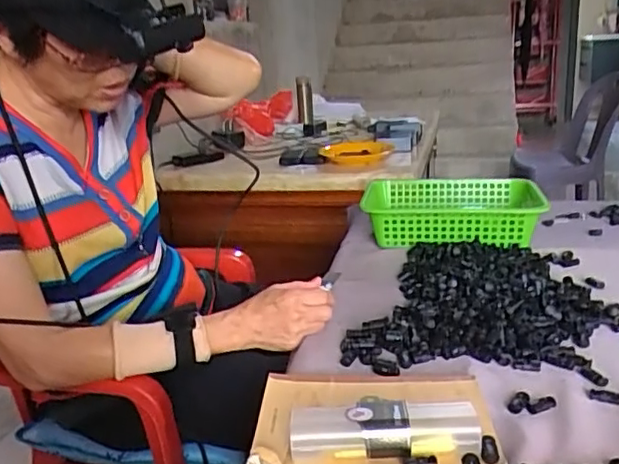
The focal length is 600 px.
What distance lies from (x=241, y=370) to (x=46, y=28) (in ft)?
1.442

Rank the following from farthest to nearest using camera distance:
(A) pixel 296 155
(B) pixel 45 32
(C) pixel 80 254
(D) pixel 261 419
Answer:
1. (A) pixel 296 155
2. (C) pixel 80 254
3. (B) pixel 45 32
4. (D) pixel 261 419

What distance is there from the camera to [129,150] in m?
0.844

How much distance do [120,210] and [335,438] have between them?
46.4 centimetres

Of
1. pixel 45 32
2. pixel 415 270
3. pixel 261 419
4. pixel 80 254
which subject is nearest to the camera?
pixel 261 419

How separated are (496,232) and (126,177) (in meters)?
0.561

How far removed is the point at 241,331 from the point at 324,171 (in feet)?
3.628

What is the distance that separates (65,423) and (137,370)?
220 millimetres

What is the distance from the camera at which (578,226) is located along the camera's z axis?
105.2cm

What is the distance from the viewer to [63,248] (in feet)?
2.344

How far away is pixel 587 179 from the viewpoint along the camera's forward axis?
2261mm

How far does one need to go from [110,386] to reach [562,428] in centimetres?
47.0

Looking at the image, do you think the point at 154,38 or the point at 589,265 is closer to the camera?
the point at 154,38

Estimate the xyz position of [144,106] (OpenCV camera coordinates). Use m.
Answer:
(-0.243, -0.185, 0.882)

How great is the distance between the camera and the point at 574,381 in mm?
607

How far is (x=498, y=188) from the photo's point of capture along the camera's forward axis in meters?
1.076

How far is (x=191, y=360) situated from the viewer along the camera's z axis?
2.306 ft

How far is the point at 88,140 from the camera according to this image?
81.3cm

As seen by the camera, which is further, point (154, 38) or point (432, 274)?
point (432, 274)

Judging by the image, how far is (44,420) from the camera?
826 millimetres

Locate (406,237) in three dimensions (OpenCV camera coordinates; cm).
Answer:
(15.5, 0.9, 96.0)

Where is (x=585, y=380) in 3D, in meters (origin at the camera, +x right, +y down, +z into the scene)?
(0.278, 0.150, 0.604)

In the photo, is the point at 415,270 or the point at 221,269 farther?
the point at 221,269
